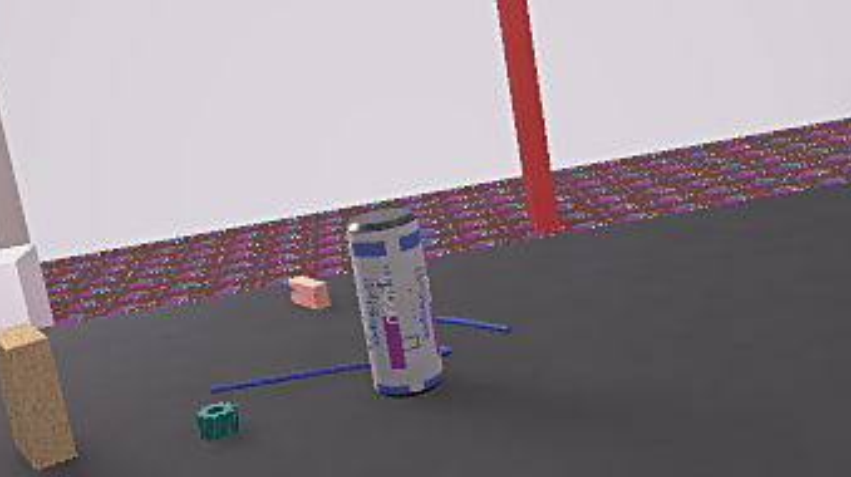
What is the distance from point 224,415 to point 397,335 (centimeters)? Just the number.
14
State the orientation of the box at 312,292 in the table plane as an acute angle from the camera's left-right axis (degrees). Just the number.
55
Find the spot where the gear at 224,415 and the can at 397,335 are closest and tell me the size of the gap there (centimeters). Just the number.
10
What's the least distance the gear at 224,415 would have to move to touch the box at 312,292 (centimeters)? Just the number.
27
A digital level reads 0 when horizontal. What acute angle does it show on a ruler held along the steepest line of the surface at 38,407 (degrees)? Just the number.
90
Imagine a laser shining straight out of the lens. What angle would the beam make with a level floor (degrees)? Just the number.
13
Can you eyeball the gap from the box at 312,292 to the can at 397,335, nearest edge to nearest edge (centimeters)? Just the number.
24
